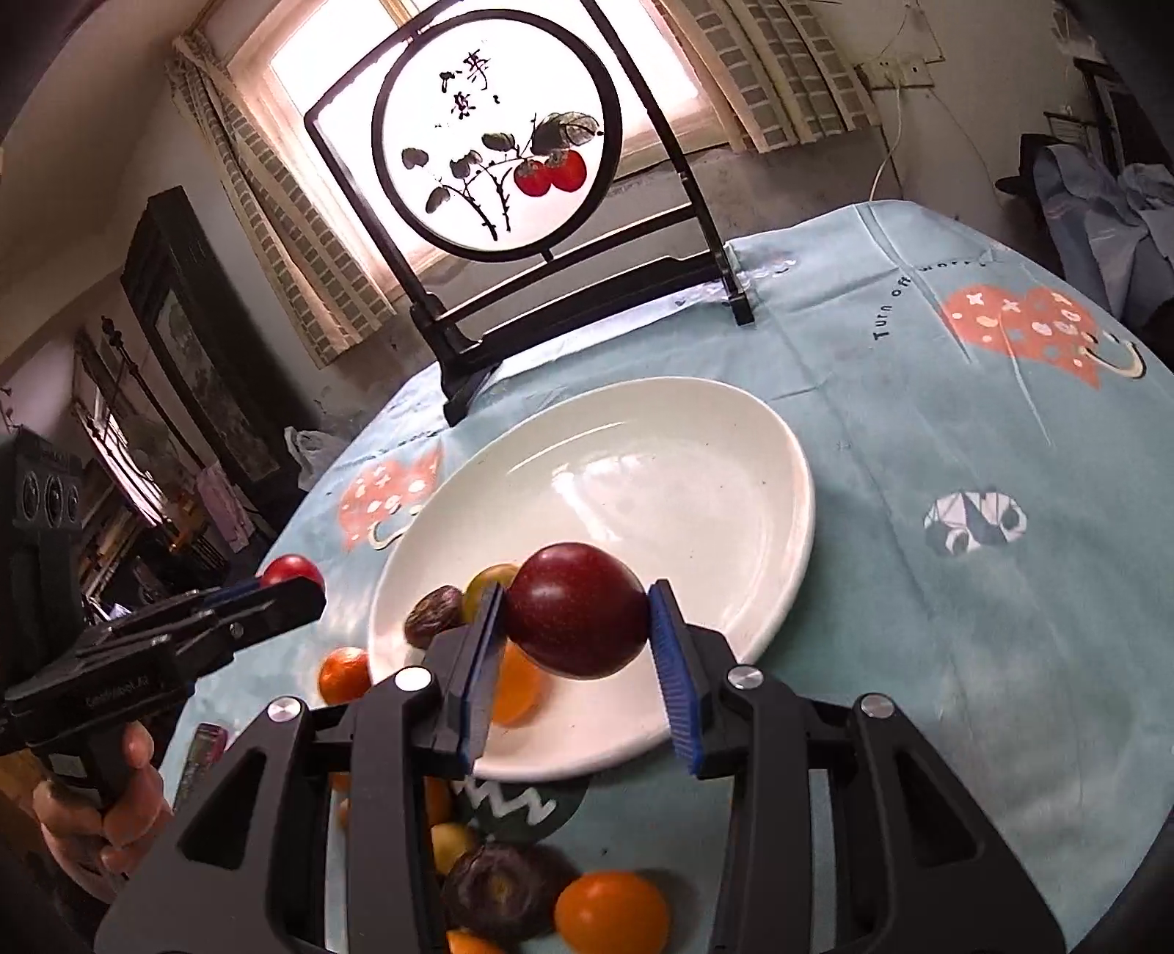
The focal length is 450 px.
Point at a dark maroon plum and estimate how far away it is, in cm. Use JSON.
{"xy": [577, 607], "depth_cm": 10.7}
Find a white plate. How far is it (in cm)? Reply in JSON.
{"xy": [687, 478], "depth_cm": 25.2}
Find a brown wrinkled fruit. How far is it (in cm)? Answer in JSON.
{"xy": [438, 610], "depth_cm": 22.8}
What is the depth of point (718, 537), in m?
0.211
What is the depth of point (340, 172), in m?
0.388
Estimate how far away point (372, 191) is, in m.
0.427
